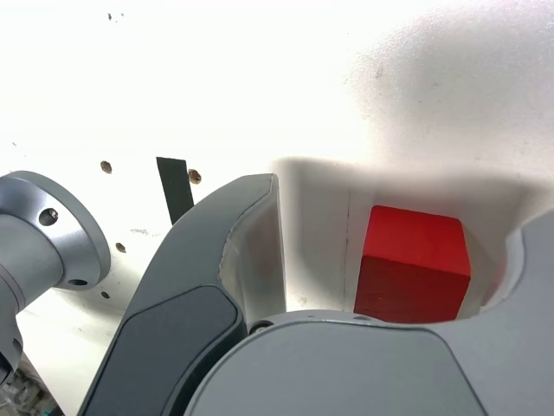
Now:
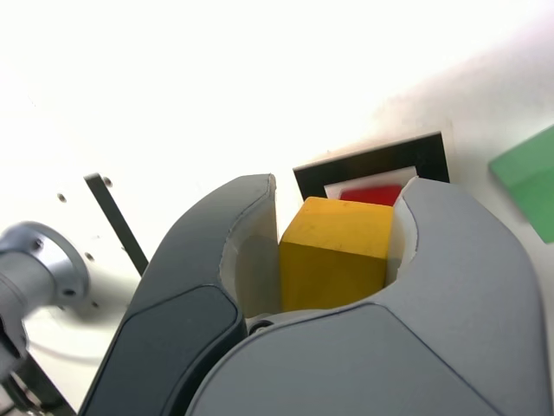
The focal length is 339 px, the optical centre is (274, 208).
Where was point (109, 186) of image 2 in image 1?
[193, 182]
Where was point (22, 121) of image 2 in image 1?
[77, 34]
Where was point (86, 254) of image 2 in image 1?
[117, 244]
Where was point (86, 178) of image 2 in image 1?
[160, 159]
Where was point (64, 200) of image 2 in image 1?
[109, 171]
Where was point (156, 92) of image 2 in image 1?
[358, 90]
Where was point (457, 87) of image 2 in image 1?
out of view
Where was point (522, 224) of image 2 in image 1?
out of view
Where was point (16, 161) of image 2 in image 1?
[45, 89]
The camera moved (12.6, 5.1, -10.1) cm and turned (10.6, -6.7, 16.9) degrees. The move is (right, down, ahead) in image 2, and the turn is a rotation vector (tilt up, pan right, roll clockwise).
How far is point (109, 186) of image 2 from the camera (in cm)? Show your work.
Same point in image 1: (193, 182)
Lens distortion: small
Corrected for the turn = (193, 182) rotated by (-10.6, 6.7, -16.9) degrees = (238, 263)
Shift in x = 238 − 109 = 129 px
Pixels from centre = 238 − 274 = -36 px
Depth = (focal length × move right − pixels from centre × move ahead) ÷ shift = (339 × 12.6 − (-36) × (-10.1)) ÷ 129 = (4271.4 − 363.6) ÷ 129 = 3907.8 ÷ 129 = 30.3 cm
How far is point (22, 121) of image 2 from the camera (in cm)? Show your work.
Same point in image 1: (77, 34)
Lens distortion: small
Corrected for the turn = (77, 34) rotated by (-10.6, 6.7, -16.9) degrees = (108, 164)
Shift in x = 108 − 22 = 86 px
Pixels from centre = 108 − 274 = -166 px
Depth = (focal length × move right − pixels from centre × move ahead) ÷ shift = (339 × 12.6 − (-166) × (-10.1)) ÷ 86 = (4271.4 − 1676.6) ÷ 86 = 2594.8 ÷ 86 = 30.2 cm
